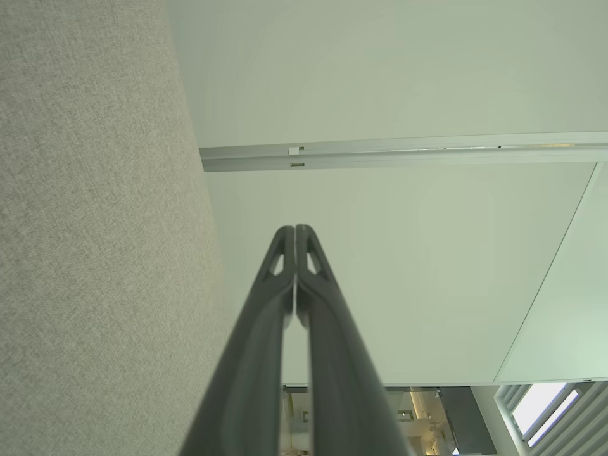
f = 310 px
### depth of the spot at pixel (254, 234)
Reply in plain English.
0.889 metres.

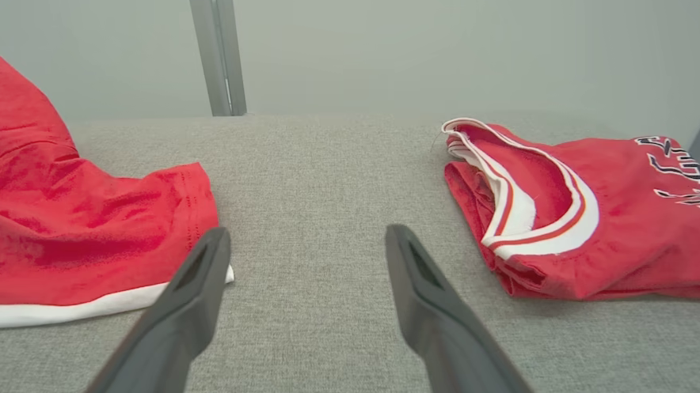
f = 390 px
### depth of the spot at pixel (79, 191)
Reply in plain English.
0.255 metres.

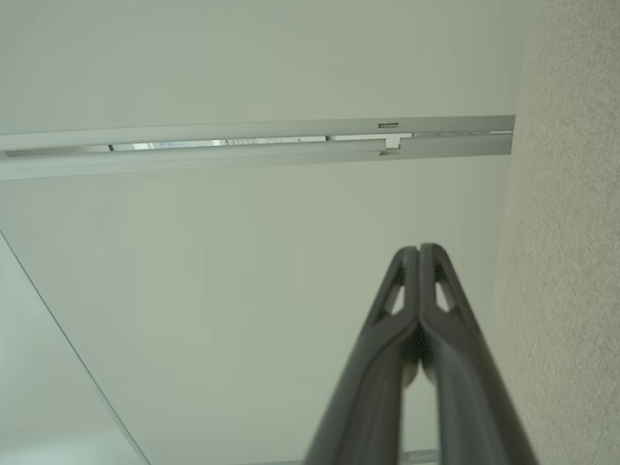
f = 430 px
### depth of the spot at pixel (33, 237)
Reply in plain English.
0.892 metres.

